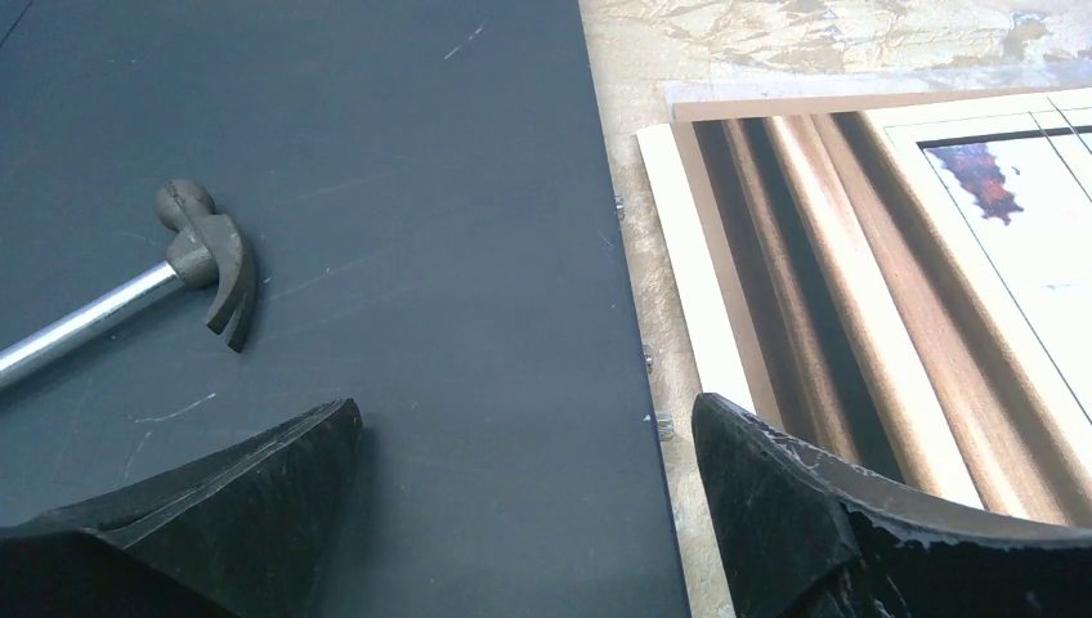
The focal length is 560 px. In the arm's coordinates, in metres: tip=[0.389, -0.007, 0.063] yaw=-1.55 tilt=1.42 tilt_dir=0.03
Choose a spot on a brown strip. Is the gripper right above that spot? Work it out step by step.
Brown strip: at (920, 434)
Going straight down, the gripper lands at: (527, 416)
Gap right in the picture ≈ 0.130 m
Gap up in the picture ≈ 0.008 m (as if seen from straight overhead; perspective puts the point's pixel below the landing spot)
Picture right, in the arm's axes = (cos(yaw), sin(yaw)) = (cos(-1.55), sin(-1.55)) = (0.021, -1.000)
Picture up, in the arm's axes = (-sin(yaw), cos(yaw)) = (1.000, 0.021)
Move = gap right × picture right + gap up × picture up = 0.130 × (0.021, -1.000) + 0.008 × (1.000, 0.021) = (0.011, -0.130) m
New position = tip + move = (0.389, -0.007) + (0.011, -0.130) = (0.400, -0.137) m
Length of the move = √(0.011² + (-0.130)²) = 0.130 m
Lined up (within 0.02 m)? 0.130 ≥ 0.02, so no
